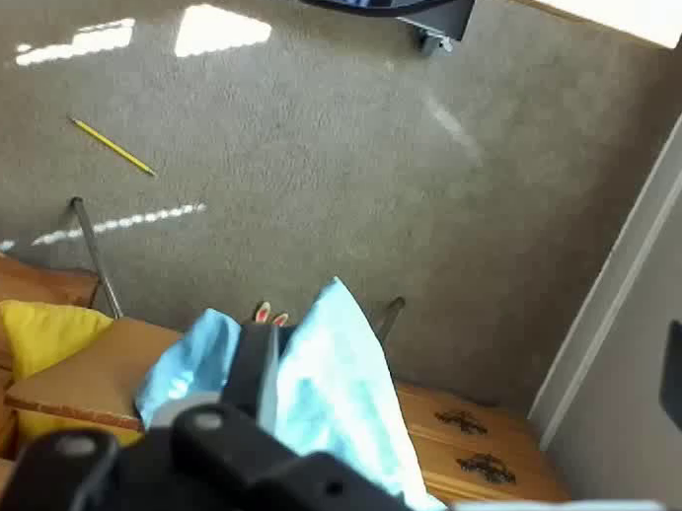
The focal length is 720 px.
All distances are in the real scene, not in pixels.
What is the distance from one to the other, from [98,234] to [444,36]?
678mm

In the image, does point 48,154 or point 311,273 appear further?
point 311,273

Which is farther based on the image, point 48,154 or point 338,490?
point 48,154

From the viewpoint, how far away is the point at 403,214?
1328 millimetres

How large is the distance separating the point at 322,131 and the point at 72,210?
1.479 ft

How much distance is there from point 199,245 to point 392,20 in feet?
1.679

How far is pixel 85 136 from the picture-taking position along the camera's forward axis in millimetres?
1212

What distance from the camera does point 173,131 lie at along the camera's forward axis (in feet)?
4.021

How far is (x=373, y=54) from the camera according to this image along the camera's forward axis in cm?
123.3

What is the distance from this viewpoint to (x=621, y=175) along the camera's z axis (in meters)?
1.359

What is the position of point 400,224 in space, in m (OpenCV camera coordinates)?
(0.109, -0.057, 1.332)

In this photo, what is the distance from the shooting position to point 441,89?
1.268m

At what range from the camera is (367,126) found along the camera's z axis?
1269mm

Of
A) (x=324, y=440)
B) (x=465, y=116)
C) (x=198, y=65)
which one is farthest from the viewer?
(x=465, y=116)

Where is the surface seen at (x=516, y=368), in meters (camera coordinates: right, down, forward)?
(0.355, 0.229, 1.466)

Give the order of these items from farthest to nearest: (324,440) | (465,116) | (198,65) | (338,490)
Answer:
(465,116) > (198,65) > (324,440) > (338,490)

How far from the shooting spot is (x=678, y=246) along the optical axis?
1.258 metres

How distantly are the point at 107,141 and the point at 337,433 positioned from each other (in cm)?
80.3

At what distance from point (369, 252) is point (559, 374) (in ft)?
1.550

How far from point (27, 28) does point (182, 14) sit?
24.5 centimetres

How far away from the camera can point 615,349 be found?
1348mm

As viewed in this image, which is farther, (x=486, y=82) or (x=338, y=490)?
(x=486, y=82)

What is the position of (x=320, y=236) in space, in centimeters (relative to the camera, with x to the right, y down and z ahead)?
(-3.8, -3.5, 131.8)
